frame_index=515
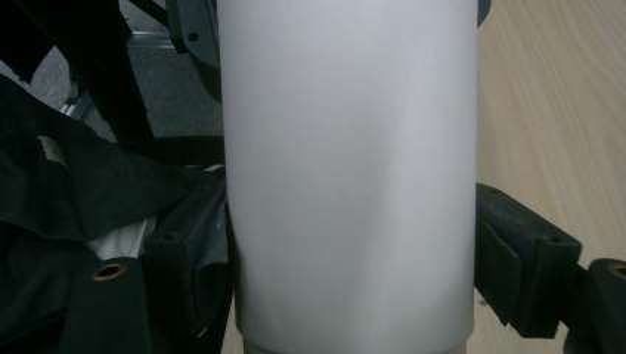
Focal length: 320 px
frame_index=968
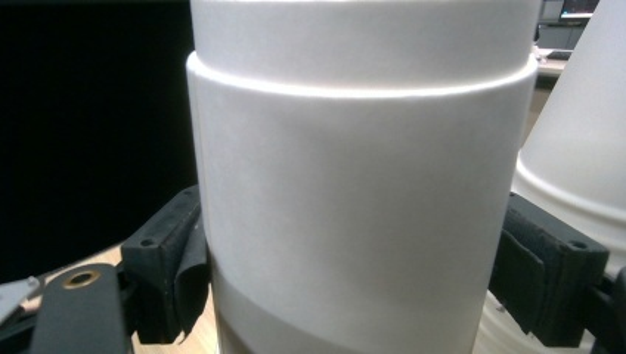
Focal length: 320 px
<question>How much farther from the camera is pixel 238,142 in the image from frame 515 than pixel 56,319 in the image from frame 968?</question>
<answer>2.1 cm.</answer>
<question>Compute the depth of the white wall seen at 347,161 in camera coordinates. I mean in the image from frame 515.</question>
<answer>6.4 cm.</answer>
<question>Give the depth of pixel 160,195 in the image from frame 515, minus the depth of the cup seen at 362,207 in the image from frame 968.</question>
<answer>26.3 cm.</answer>
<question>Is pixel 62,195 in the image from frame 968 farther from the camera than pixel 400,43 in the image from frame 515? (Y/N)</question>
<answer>Y.</answer>
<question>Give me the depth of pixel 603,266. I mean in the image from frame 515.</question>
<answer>6.2 cm.</answer>
